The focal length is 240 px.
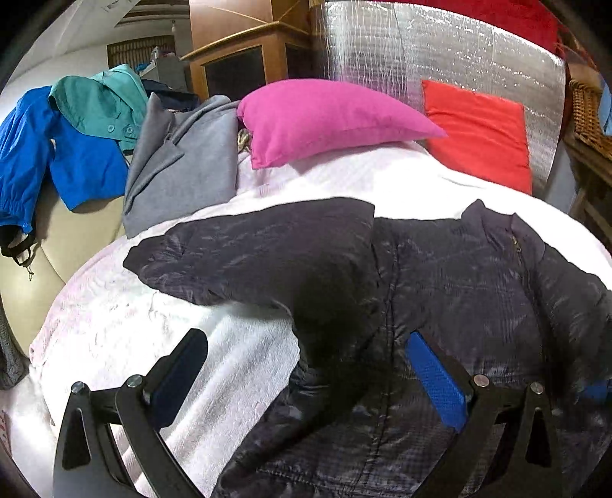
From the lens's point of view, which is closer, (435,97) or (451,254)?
(451,254)

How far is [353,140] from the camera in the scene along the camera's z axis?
1.241 feet

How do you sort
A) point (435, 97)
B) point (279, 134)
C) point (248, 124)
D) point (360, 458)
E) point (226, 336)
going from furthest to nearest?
point (435, 97) → point (248, 124) → point (279, 134) → point (226, 336) → point (360, 458)

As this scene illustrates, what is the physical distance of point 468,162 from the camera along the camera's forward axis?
50.4 centimetres

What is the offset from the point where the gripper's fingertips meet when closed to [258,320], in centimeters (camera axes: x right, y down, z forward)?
(-4.5, 2.0, 8.6)

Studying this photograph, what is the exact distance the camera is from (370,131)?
14.37 inches

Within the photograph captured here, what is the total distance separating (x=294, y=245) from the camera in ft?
0.594

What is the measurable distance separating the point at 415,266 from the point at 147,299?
325 mm

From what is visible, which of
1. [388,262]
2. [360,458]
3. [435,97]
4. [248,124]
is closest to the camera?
[360,458]

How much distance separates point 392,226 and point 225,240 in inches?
8.14

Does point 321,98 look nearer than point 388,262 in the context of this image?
No

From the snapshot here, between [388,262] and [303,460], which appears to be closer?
[303,460]

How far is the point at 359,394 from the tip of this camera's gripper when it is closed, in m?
0.072

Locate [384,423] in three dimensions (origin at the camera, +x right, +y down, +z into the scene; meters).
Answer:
(0.055, 0.111, 0.129)

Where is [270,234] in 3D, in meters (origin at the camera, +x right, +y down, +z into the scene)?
(-0.033, -0.027, 0.217)

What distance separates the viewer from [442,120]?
1.788 feet

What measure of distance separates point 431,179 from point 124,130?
715mm

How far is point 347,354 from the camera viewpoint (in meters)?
0.156

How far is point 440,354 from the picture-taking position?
81 mm

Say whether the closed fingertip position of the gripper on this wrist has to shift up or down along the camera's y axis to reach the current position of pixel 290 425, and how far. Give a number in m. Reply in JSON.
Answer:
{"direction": "down", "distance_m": 0.071}

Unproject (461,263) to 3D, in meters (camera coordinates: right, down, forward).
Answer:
(0.181, 0.000, 0.231)

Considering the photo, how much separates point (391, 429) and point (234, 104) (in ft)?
2.284

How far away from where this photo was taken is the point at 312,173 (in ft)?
1.482

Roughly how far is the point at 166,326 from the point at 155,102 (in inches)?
21.65

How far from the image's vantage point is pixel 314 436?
12.4 cm

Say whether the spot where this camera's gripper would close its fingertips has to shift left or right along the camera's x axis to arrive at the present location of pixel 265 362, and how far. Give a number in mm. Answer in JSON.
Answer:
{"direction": "left", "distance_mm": 34}

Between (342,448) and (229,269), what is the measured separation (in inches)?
6.30
